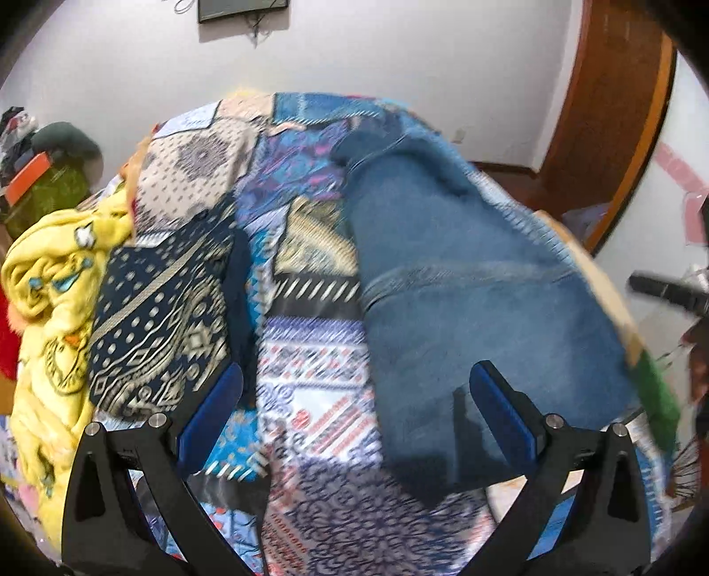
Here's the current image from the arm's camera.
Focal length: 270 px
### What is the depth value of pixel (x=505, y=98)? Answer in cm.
130.3 centimetres.

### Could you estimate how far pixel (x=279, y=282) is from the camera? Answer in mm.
230 millimetres.

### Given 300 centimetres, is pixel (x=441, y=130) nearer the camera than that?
Yes.

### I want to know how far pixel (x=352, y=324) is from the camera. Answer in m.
0.226 metres.

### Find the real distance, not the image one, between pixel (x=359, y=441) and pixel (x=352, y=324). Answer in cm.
9.6 centimetres.

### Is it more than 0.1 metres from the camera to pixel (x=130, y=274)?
Yes.

